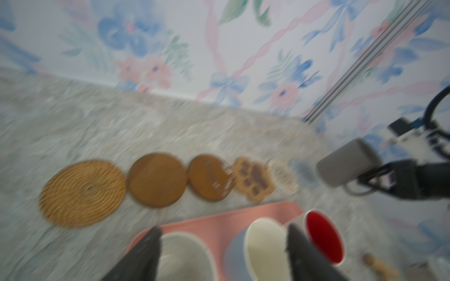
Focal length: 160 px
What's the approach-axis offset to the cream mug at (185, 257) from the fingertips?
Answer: Roughly 6.6 cm
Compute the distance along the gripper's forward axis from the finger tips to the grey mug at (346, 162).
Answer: Roughly 25.5 cm
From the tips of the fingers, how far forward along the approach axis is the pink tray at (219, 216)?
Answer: Roughly 14.8 cm
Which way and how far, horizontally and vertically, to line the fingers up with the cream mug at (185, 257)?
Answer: 5.2 cm to the left and 14.5 cm down
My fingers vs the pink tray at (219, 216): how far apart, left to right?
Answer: 0.5 cm to the left
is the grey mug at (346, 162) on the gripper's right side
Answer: Yes
